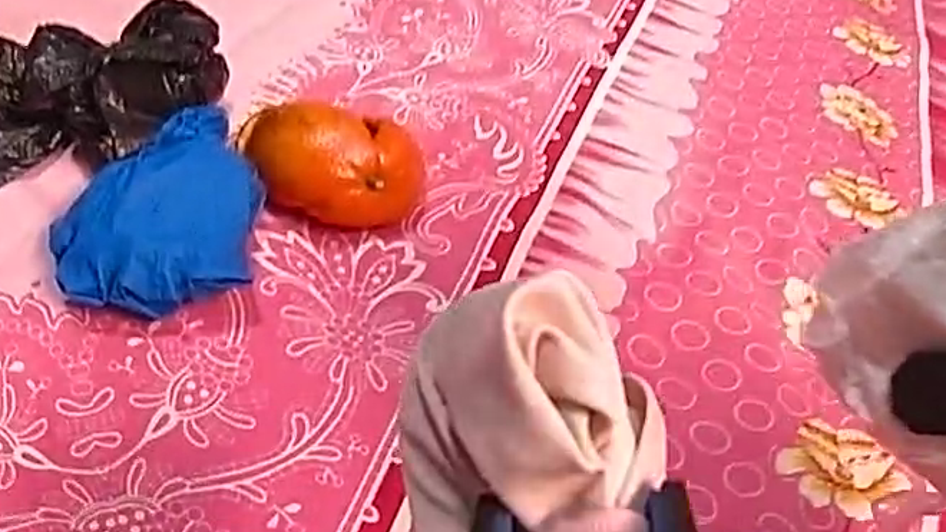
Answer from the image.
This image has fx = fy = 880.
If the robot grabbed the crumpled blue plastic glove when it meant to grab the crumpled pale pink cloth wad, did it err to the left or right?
left
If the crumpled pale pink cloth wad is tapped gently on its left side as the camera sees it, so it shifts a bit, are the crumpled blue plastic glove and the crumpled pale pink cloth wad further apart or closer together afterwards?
further apart
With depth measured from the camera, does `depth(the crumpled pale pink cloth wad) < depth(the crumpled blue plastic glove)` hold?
yes
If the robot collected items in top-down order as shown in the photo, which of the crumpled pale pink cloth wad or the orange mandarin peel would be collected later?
the crumpled pale pink cloth wad
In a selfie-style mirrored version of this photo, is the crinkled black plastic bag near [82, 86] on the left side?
no
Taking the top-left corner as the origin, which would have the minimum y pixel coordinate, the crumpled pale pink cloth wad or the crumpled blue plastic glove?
the crumpled blue plastic glove
